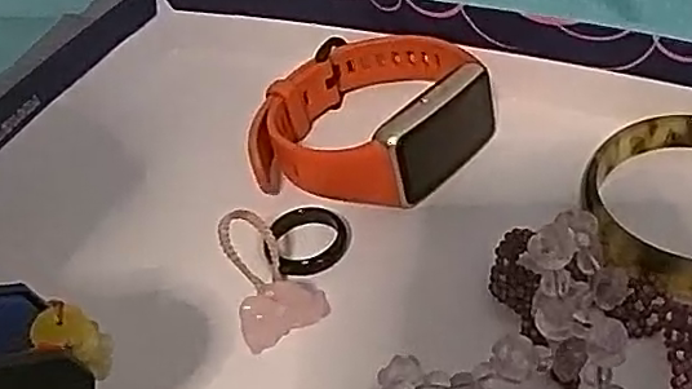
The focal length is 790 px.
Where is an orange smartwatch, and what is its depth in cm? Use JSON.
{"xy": [426, 142], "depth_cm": 20.6}
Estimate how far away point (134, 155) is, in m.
0.251
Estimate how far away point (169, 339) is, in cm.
19.5
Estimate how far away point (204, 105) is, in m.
0.264
